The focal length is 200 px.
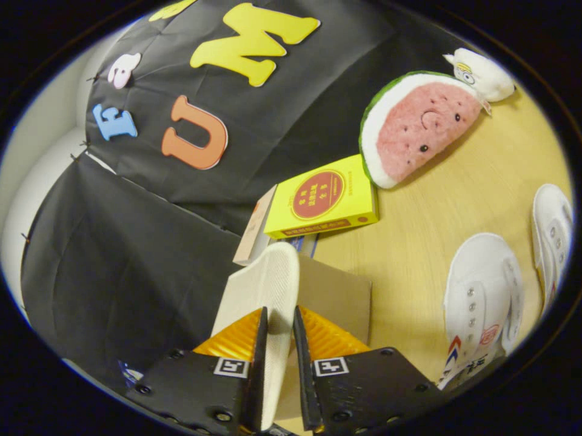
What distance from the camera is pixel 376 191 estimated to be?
1.188 ft

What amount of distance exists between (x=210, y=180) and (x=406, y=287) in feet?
2.70

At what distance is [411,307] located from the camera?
189 mm

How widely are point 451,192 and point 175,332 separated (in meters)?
1.13

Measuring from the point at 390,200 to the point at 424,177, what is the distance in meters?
0.09

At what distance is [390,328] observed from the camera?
0.19 metres

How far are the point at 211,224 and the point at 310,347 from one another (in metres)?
1.00

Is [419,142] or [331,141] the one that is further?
[331,141]

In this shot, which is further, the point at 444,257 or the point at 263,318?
the point at 444,257

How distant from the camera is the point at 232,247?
3.261ft

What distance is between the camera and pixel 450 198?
21.8 cm

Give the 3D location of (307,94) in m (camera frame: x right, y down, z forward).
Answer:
(0.050, -0.418, 0.460)

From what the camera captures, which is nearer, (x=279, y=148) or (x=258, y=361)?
(x=258, y=361)

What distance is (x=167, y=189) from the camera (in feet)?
2.83

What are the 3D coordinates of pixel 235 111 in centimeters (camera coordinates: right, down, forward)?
(-18.1, -41.1, 53.8)

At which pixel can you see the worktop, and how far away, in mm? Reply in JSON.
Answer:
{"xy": [438, 200], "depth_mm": 239}

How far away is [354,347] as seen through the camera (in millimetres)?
77

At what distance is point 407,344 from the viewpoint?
153mm
